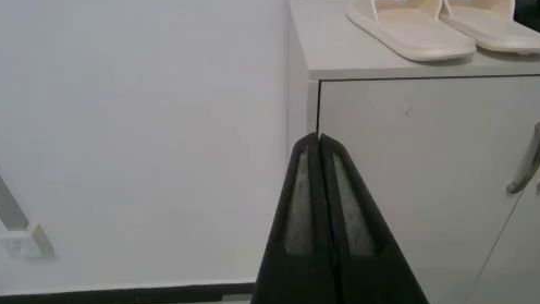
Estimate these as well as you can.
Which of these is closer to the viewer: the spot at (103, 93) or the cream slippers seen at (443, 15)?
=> The cream slippers seen at (443, 15), I think.
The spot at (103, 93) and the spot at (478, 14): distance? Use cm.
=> Estimated: 61.0 cm.
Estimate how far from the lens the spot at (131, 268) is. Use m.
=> Roughly 0.927 m.
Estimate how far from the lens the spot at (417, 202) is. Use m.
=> Approximately 0.428 m.
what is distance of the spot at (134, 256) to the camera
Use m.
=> Roughly 0.901 m.
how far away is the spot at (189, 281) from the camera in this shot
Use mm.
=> Approximately 966 mm.
